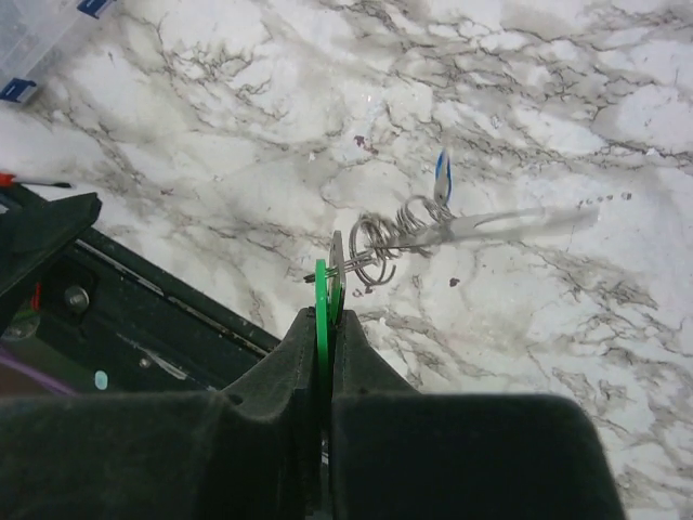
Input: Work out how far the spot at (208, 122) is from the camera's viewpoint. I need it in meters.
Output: 0.397
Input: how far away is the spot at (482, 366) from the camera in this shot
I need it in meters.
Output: 0.397
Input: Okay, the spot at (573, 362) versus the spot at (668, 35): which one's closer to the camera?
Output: spot at (668, 35)
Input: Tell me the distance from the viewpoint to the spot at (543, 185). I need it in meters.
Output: 0.354
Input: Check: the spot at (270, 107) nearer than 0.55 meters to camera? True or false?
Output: true
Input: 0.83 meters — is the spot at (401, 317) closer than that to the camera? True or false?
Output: true
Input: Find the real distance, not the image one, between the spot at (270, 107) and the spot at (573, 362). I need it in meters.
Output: 0.358
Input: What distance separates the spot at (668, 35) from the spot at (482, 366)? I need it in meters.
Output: 0.304
